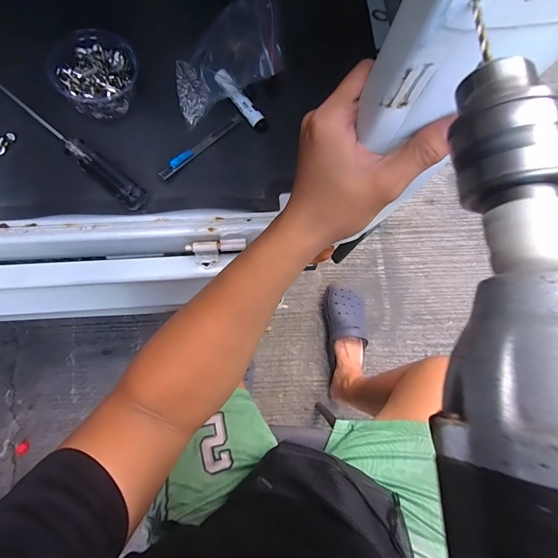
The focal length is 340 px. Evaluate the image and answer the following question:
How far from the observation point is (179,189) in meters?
0.361

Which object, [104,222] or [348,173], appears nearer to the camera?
[348,173]

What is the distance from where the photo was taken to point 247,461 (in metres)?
0.539

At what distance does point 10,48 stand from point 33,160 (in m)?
0.171

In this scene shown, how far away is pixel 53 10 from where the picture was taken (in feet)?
1.272

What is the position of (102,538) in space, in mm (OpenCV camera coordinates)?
(-114, 163, 228)

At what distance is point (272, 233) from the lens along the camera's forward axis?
0.278m

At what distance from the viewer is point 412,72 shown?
0.167 meters

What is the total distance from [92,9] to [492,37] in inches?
21.07

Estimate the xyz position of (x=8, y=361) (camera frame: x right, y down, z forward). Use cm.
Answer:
(-80.6, 24.1, 97.9)

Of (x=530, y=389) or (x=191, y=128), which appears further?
(x=191, y=128)

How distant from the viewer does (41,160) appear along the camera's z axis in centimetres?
34.8

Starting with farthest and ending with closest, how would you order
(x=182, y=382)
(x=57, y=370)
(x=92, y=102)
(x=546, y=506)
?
1. (x=57, y=370)
2. (x=92, y=102)
3. (x=182, y=382)
4. (x=546, y=506)

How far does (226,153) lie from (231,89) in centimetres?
7.9

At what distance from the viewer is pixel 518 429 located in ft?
0.280

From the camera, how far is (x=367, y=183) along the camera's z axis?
223 millimetres

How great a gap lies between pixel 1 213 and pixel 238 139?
27.5cm

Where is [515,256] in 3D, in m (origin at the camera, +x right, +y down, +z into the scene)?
(0.066, -0.007, 0.105)

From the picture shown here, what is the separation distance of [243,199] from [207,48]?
0.182 metres

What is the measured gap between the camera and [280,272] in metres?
0.279

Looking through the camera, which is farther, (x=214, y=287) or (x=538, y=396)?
(x=214, y=287)

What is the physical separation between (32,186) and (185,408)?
0.294 m

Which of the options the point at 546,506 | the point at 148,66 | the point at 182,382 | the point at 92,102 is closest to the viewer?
the point at 546,506
